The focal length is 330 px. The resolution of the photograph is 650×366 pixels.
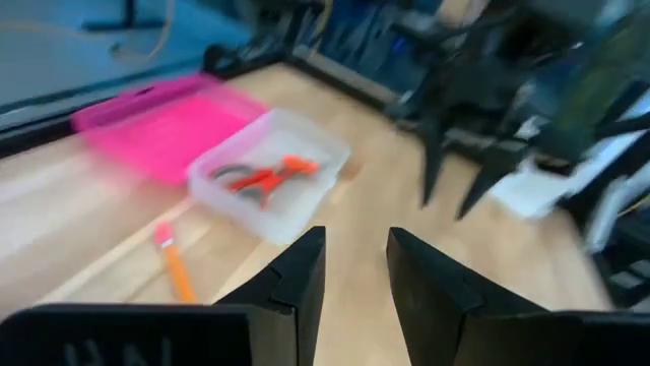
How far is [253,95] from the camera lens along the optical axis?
614mm

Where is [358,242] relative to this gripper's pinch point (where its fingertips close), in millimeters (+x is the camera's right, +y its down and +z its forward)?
(27, 51, 299)

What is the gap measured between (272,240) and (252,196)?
0.218ft

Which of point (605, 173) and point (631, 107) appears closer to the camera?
point (631, 107)

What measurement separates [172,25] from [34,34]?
4.205 ft

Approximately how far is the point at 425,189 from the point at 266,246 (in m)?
0.18

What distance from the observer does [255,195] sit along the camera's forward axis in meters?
0.39

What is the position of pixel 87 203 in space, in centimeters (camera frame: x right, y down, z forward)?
(-23.1, 1.7, 31.4)

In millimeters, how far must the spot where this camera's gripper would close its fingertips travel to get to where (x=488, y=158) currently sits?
245

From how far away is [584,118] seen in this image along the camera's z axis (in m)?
0.55

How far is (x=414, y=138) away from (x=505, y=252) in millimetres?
306

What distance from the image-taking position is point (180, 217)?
341mm

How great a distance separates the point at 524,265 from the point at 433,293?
0.52m

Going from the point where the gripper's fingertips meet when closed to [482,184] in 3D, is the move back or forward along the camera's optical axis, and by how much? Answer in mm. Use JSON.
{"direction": "forward", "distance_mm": 200}

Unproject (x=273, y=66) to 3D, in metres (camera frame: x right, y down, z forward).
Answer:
(-0.126, -0.277, 0.762)

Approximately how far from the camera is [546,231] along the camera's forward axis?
61.9 centimetres

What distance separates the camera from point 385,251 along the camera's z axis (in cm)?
41.3

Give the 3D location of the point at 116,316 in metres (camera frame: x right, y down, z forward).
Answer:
(-0.023, 0.014, 0.035)

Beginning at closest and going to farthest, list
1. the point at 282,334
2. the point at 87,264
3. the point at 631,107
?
1. the point at 282,334
2. the point at 87,264
3. the point at 631,107

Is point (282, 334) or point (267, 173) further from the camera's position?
point (267, 173)

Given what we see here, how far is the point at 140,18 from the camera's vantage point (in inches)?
127.81

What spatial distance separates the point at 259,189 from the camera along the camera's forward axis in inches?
15.71

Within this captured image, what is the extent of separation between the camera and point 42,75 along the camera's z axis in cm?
206.9

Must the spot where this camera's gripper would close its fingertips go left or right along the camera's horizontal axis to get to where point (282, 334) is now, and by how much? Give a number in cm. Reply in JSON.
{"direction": "left", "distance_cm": 1.7}

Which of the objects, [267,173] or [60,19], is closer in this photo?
[267,173]

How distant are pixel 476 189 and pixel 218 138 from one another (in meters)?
0.34

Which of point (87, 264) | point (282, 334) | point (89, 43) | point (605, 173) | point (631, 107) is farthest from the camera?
point (89, 43)
